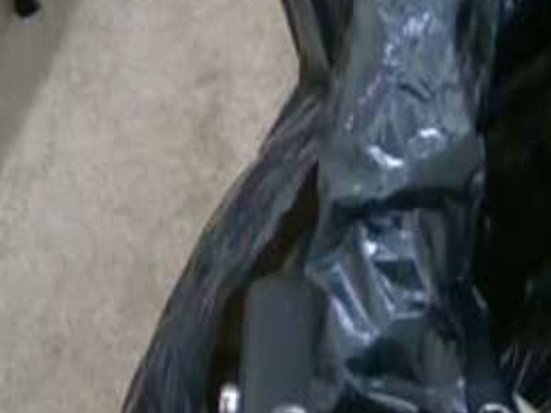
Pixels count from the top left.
**Find which of the point at (60,406) and the point at (172,220) lies farther from the camera.**
The point at (172,220) is the more distant one.

**Find which of the point at (184,147) and the point at (56,375) lies farther from the camera.**
The point at (184,147) is the more distant one.

**Let me know the depth of the point at (17,205). Give it in cm.**
That's 70.0 centimetres.

**What depth does the camera see the point at (134,321) at (cm)?**
Around 64.3 centimetres.

